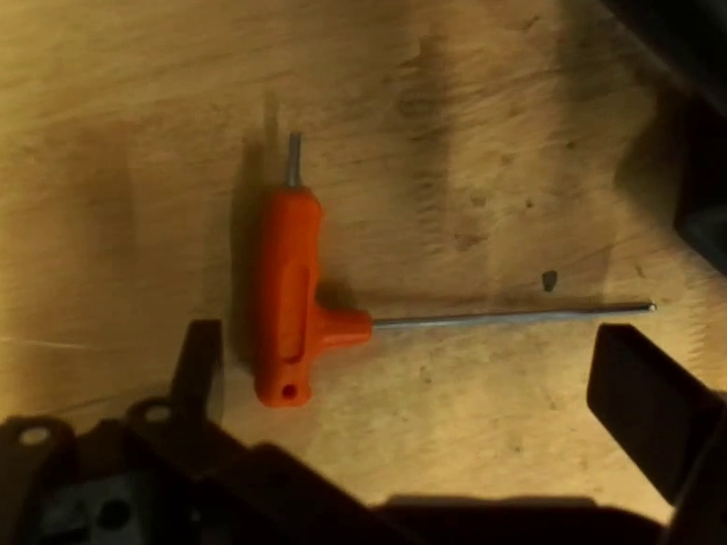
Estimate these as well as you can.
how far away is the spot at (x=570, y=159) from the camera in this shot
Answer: ~0.193 m
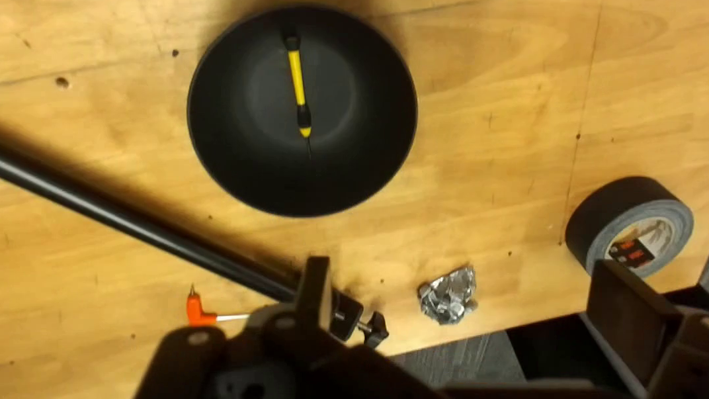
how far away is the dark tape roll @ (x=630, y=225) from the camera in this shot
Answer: ~0.518 m
